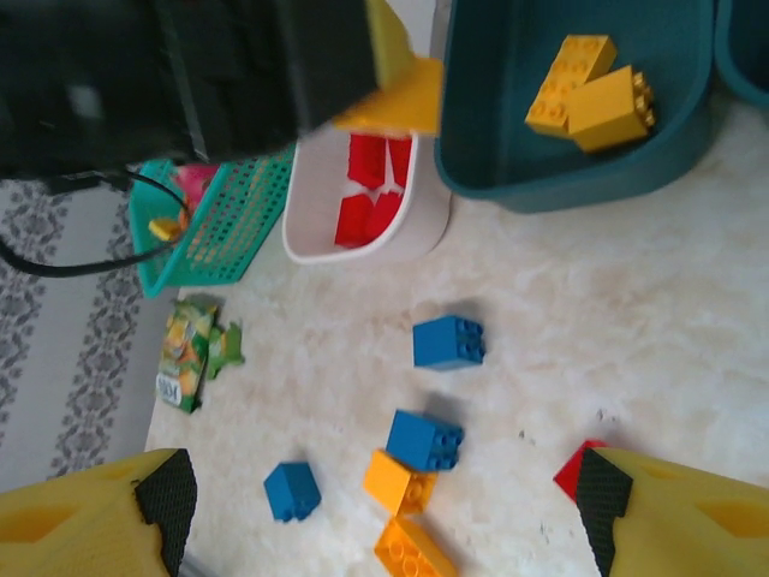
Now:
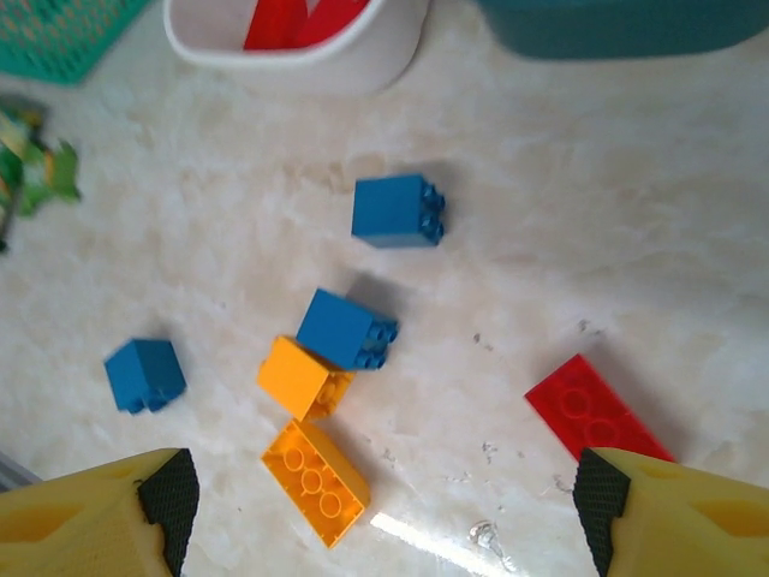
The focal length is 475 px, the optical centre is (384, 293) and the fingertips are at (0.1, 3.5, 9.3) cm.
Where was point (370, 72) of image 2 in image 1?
[419, 241]
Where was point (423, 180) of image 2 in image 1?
[457, 318]
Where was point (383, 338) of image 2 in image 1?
[449, 442]
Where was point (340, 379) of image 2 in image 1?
[425, 480]
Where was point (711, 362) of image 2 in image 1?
[711, 435]
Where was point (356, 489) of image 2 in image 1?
[444, 573]
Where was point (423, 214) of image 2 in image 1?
[460, 343]
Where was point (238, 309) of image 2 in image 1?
[351, 432]
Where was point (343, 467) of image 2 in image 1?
[434, 554]
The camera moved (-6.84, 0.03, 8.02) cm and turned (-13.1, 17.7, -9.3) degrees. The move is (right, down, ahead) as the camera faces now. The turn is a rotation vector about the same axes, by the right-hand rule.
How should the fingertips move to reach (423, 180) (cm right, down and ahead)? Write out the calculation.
Match in image 1: (457, 318)
Lens distortion: small
Corrected for the turn = (457, 318) rotated by (13.1, -17.7, 9.3) degrees = (313, 208)
Disparity in x = 313 - 423 = -110 px
Pixels from centre = 313 - 384 = -71 px
Depth = (focal length * move right - pixels from centre * move ahead) / disparity = (475 * (-6.84) - (-71) * 8.02) / (-110) = (-3249 - (-569.42)) / (-110) = -2679.58 / (-110) = 24.4 cm
Right of the camera = (x - centre x) * depth / focal length = (423 - 384) * 24.4 / 475 = 2.0 cm
Down from the camera = (y - centre y) * depth / focal length = (180 - 293) * 24.4 / 475 = -5.8 cm
Offset = (right, down, depth) - fingertips = (2.0, -5.8, 24.4) - (0.1, 3.5, 9.3) = (1.9, -9.3, 15.1) cm
Is that point where the fingertips would close? no
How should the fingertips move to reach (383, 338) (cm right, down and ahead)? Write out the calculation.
Match in image 1: (449, 442)
Lens distortion: small
Corrected for the turn = (449, 442) rotated by (13.1, -17.7, 9.3) degrees = (286, 326)
Disparity in x = 286 - 383 = -97 px
Pixels from centre = 286 - 384 = -98 px
Depth = (focal length * move right - pixels from centre * move ahead) / disparity = (475 * (-6.84) - (-98) * 8.02) / (-97) = (-3249 - (-785.96)) / (-97) = -2463.04 / (-97) = 25.4 cm
Right of the camera = (x - centre x) * depth / focal length = (383 - 384) * 25.4 / 475 = -0.1 cm
Down from the camera = (y - centre y) * depth / focal length = (338 - 293) * 25.4 / 475 = 2.4 cm
Offset = (right, down, depth) - fingertips = (-0.1, 2.4, 25.4) - (0.1, 3.5, 9.3) = (-0.2, -1.1, 16.1) cm
Is that point where the fingertips would close? no
